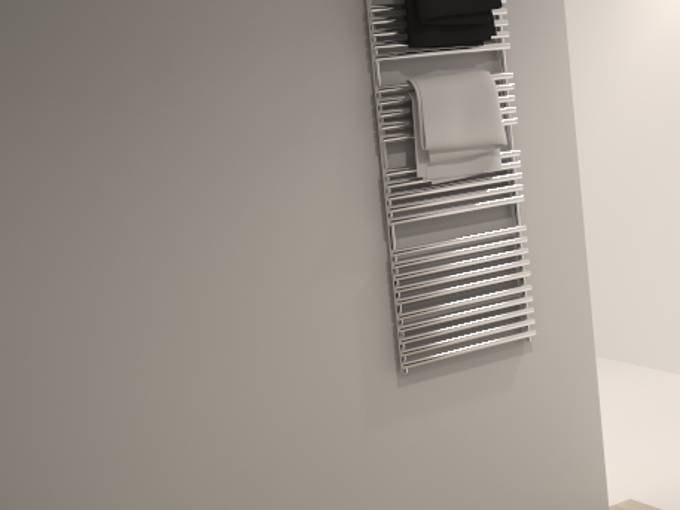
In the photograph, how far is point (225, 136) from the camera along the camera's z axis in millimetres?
3514

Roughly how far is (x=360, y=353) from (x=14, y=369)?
0.95 meters

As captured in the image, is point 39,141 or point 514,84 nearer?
point 39,141

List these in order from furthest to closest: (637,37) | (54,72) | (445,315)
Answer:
(637,37) > (445,315) > (54,72)

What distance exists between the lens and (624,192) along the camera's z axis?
19.3 ft

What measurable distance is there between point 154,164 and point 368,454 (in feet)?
3.40

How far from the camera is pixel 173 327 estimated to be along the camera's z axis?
3.50m

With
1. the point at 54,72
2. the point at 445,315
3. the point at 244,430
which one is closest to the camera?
the point at 54,72

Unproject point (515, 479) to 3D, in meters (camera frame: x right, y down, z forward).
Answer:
(0.53, 0.68, 4.07)

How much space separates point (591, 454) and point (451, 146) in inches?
45.4

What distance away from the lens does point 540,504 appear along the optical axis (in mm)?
4126

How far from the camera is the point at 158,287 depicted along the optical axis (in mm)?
3465

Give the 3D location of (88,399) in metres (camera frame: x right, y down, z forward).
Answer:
(-0.61, 0.35, 3.41)

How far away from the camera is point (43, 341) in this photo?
334cm

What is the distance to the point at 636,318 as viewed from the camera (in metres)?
5.97

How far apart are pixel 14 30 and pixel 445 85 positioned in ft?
3.92

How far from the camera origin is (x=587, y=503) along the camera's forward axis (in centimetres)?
422

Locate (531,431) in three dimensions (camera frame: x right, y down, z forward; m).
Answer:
(0.59, 0.54, 4.09)

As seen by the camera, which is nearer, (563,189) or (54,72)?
(54,72)

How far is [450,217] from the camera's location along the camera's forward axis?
12.7 ft

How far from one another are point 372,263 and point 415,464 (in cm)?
60

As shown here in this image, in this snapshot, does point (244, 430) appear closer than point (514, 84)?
Yes

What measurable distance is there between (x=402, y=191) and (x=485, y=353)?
0.59 m
